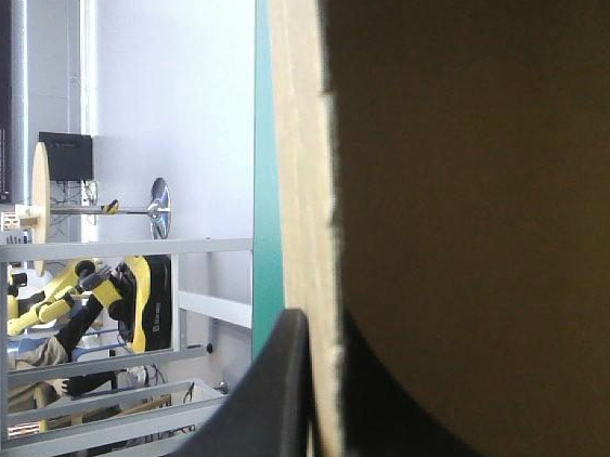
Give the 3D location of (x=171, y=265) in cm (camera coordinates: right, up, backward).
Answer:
(-64.1, -17.9, -259.8)

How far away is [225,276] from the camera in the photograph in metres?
2.348

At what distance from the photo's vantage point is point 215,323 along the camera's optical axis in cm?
247.9

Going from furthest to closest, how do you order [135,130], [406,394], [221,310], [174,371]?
[135,130] > [174,371] > [221,310] > [406,394]

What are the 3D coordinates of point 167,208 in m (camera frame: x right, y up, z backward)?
(-0.772, 0.114, -3.017)

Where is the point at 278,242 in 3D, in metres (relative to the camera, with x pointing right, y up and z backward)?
(-0.025, -0.013, -0.521)

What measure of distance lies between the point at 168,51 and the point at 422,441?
10.580 ft

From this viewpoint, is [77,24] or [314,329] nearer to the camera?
[314,329]

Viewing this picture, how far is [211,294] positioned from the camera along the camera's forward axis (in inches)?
95.90

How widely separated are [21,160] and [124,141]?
0.992 metres

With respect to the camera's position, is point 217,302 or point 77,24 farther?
point 77,24

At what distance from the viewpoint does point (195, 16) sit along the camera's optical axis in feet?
8.892

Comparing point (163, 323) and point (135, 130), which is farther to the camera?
point (135, 130)

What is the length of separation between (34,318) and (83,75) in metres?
2.299

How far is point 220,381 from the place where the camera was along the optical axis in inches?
95.74

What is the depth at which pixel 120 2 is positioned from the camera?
148.16 inches

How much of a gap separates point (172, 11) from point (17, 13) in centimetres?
183.5

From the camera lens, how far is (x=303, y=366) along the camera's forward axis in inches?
3.71

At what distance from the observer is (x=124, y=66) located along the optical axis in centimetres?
369.0

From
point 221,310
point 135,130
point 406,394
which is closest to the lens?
point 406,394

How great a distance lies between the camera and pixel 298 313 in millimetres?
113

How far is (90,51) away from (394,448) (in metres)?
4.728

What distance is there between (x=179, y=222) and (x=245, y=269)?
2.799 ft
